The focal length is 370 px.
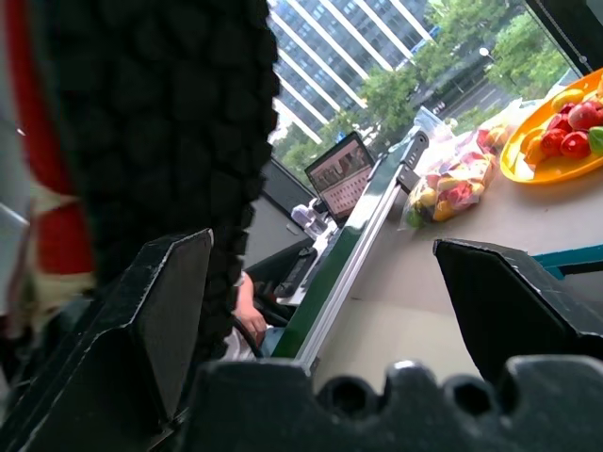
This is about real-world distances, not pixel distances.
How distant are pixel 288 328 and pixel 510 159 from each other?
15.98 inches

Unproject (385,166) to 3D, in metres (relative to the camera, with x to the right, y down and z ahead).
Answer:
(0.182, -0.122, 0.760)

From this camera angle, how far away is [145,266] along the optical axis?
0.233 feet

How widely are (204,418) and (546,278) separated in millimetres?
65

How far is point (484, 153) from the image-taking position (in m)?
0.566

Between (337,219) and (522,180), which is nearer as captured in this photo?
(522,180)

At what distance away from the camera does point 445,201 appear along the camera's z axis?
0.543m

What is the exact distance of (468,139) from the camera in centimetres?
59.0

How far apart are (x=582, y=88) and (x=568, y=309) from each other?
0.536 m

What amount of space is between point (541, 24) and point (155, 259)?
80.3 cm

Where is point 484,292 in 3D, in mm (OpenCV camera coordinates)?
(41, 14, 81)

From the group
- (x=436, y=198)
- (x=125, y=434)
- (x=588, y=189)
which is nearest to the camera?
(x=125, y=434)

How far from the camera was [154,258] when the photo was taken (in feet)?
0.240

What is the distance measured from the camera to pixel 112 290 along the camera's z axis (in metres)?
0.065

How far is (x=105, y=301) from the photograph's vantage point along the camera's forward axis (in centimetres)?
6.3

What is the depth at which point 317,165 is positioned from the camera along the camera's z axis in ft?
3.324

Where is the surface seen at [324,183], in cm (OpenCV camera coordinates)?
(7.8, -11.8, 102.4)

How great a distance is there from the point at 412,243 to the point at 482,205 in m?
0.127

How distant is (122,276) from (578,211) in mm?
445

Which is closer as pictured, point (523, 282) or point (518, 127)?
point (523, 282)

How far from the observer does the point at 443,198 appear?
54.4 cm

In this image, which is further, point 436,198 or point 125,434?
point 436,198

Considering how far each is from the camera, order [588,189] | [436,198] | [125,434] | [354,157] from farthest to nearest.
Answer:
[354,157] > [436,198] > [588,189] > [125,434]
